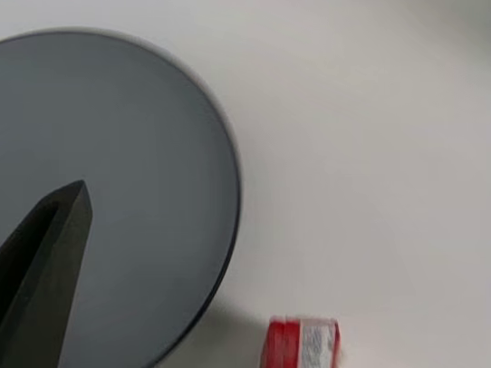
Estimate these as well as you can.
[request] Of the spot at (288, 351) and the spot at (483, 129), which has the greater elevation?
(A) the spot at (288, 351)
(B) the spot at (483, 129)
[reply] (A)
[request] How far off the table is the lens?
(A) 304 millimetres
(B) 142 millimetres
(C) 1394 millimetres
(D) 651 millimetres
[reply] (A)
